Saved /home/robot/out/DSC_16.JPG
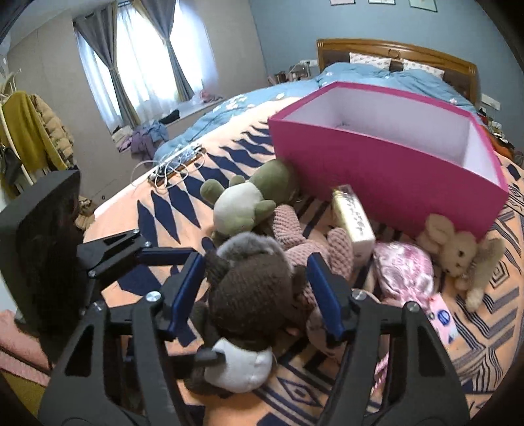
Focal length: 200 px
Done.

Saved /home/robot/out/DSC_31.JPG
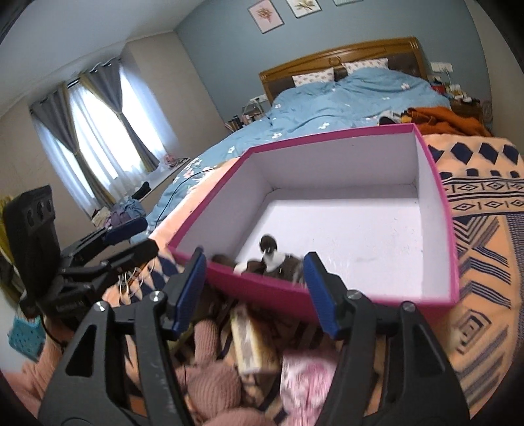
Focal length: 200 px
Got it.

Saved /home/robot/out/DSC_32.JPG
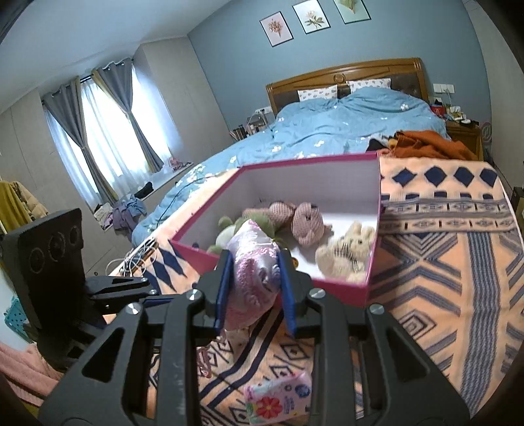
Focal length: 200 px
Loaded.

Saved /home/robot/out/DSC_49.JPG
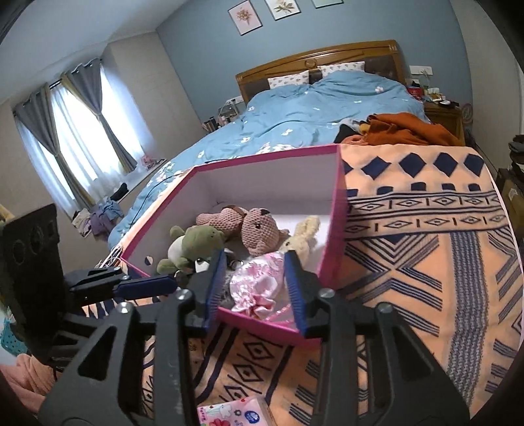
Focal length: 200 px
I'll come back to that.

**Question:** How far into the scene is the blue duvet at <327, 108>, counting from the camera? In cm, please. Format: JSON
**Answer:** {"estimate_cm": 111.4}

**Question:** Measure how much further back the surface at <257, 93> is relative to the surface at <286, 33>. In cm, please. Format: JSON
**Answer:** {"estimate_cm": 56.1}

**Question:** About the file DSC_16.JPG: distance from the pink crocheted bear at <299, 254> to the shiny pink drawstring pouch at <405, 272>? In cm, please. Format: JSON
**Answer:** {"estimate_cm": 9.5}

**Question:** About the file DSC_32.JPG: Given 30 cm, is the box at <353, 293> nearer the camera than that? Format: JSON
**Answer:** {"estimate": true}

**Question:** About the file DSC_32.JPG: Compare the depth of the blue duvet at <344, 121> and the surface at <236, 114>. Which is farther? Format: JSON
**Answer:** {"estimate": "surface at <236, 114>"}

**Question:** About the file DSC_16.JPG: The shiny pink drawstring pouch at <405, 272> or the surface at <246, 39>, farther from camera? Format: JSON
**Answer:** {"estimate": "surface at <246, 39>"}

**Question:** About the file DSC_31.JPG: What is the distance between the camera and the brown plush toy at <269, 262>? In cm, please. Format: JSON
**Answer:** {"estimate_cm": 21.4}

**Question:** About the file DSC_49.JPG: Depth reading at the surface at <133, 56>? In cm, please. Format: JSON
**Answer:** {"estimate_cm": 172.8}

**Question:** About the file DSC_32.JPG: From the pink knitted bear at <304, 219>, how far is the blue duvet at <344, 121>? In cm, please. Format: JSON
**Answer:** {"estimate_cm": 117.2}

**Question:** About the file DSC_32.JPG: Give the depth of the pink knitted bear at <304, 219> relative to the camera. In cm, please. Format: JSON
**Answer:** {"estimate_cm": 30.3}

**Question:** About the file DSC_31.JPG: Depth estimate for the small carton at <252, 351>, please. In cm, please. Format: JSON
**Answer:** {"estimate_cm": 14.4}

